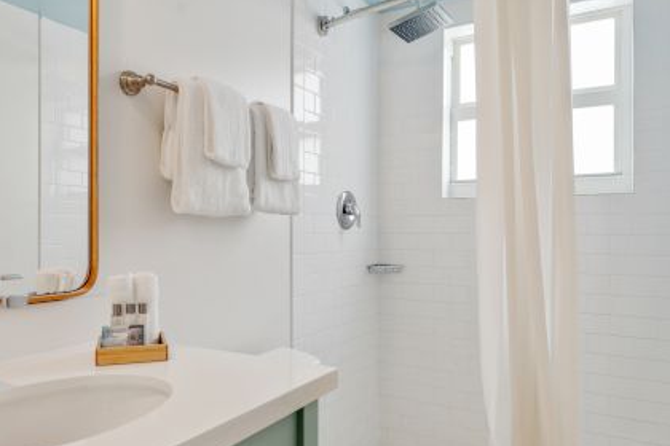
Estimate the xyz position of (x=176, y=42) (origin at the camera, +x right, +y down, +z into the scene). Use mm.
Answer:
(-441, -501, 1507)

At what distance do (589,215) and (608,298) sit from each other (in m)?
0.35

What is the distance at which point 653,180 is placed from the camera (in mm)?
2229

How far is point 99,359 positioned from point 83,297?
0.88ft

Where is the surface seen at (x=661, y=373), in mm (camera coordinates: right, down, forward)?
(1292, 600, 2216)

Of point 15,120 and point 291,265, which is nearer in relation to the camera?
point 15,120

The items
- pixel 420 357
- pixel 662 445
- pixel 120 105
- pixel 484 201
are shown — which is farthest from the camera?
pixel 420 357

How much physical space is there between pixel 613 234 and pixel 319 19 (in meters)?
1.49

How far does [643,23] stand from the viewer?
89.2 inches

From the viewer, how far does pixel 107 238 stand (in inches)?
50.5

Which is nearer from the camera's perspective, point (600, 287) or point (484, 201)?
point (484, 201)

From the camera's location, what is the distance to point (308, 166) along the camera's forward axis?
219cm

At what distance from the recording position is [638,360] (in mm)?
2249

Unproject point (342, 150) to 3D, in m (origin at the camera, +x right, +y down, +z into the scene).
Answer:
(0.03, -0.32, 2.44)

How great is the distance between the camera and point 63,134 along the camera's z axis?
1.17 m

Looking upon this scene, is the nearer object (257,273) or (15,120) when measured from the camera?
(15,120)

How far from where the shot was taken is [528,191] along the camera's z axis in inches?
66.6

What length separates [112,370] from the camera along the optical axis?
38.3 inches

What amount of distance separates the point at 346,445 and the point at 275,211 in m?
1.28

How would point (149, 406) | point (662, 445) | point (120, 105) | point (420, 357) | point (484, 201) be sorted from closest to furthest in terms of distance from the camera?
point (149, 406) < point (120, 105) < point (484, 201) < point (662, 445) < point (420, 357)

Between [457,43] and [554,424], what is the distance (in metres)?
1.83

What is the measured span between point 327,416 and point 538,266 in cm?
112

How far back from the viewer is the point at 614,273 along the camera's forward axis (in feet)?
7.52
